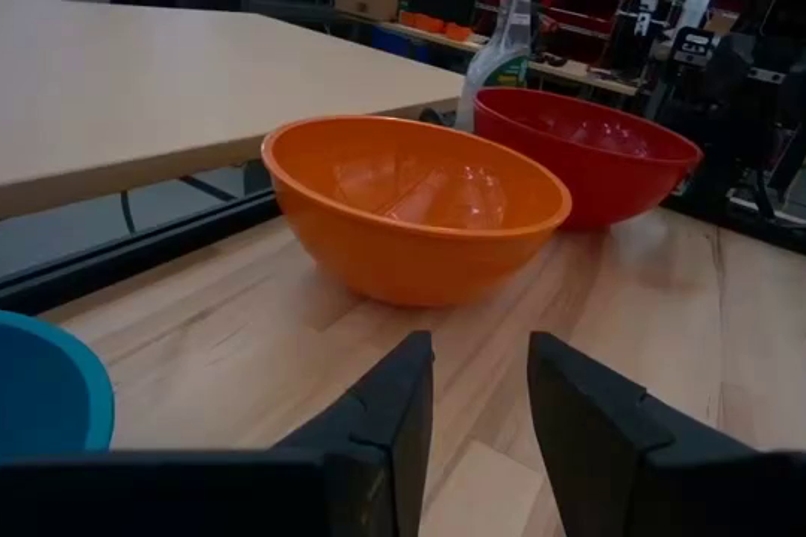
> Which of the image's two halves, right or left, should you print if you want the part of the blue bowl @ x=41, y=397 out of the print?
right
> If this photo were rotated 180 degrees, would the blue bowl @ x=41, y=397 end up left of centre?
no
